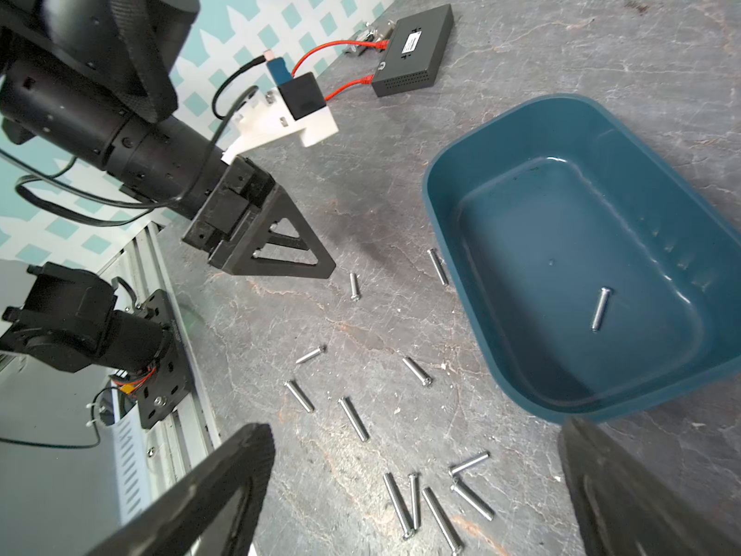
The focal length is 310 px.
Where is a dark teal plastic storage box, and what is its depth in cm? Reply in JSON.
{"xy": [562, 213], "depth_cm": 30.2}
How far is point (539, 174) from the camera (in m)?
0.331
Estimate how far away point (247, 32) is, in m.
0.569
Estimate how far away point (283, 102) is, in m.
0.255
